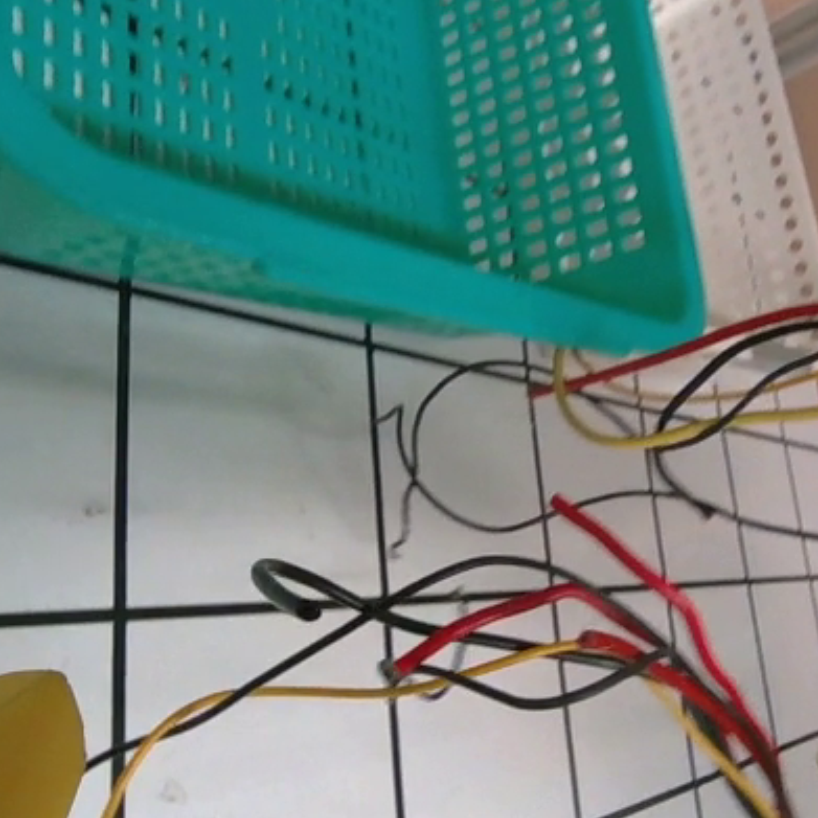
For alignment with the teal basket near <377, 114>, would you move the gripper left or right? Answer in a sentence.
The side of the gripper that the teal basket near <377, 114> is on is the left.
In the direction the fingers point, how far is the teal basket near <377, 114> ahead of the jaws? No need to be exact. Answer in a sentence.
The axial distance from the jaws to the teal basket near <377, 114> is 0.31 m.
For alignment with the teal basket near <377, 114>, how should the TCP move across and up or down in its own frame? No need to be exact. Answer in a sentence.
To center the teal basket near <377, 114> on the tool axis, the gripper moves 0.04 m to the left and 0.03 m up.
